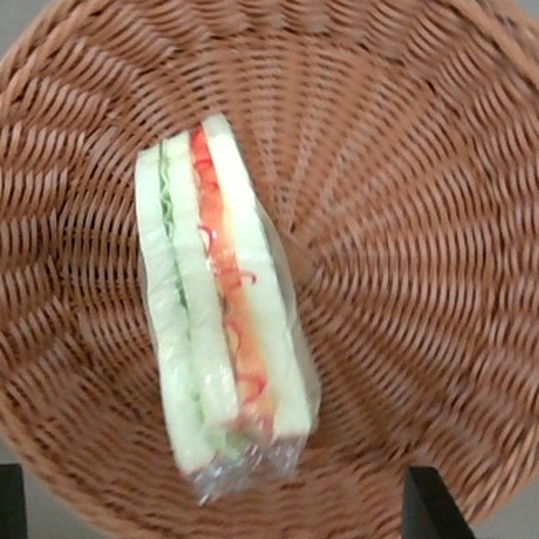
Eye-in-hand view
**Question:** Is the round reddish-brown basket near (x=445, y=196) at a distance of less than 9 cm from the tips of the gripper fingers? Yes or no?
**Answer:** no

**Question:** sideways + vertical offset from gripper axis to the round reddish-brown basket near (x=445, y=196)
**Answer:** 9.8 cm right, then 6.3 cm up

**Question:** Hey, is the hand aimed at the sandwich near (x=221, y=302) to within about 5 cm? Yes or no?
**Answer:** yes

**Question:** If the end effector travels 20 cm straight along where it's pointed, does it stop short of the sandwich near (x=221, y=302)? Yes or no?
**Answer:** no

